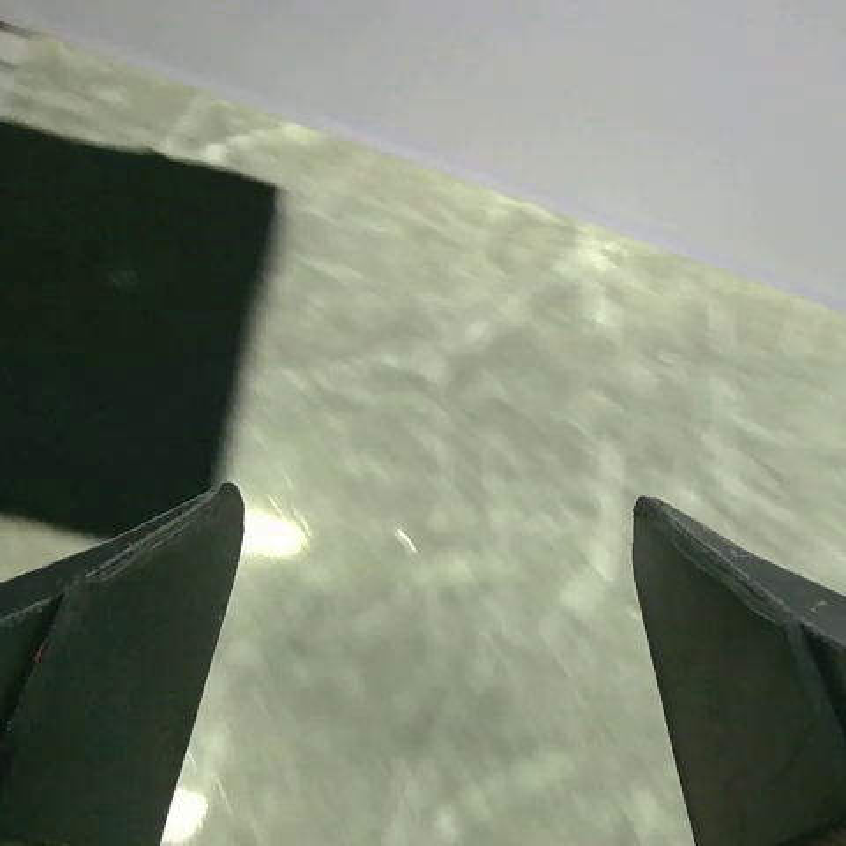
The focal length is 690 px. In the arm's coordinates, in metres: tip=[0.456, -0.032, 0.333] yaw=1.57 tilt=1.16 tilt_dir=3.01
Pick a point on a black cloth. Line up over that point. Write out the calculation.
Black cloth: at (80, 282)
Going straight down, the gripper lands at: (312, 576)
Offset right in the picture ~ -0.149 m
Offset up in the picture ~ 0.161 m
Picture right, in the arm's axes = (cos(yaw), sin(yaw)) = (cos(1.57), sin(1.57)) = (0.001, 1.000)
Picture up, in the arm's axes = (-sin(yaw), cos(yaw)) = (-1.000, 0.001)
Move = offset right * picture right + offset up * picture up = -0.149 * (0.001, 1.000) + 0.161 * (-1.000, 0.001) = (-0.161, -0.149) m
Goal = tip + move = (0.456, -0.032) + (-0.161, -0.149) = (0.295, -0.181) m
Distance to move = sqrt((-0.161)**2 + (-0.149)**2) = 0.219 m
Already lined up (within 0.02 m)? 0.219 >= 0.02, so no
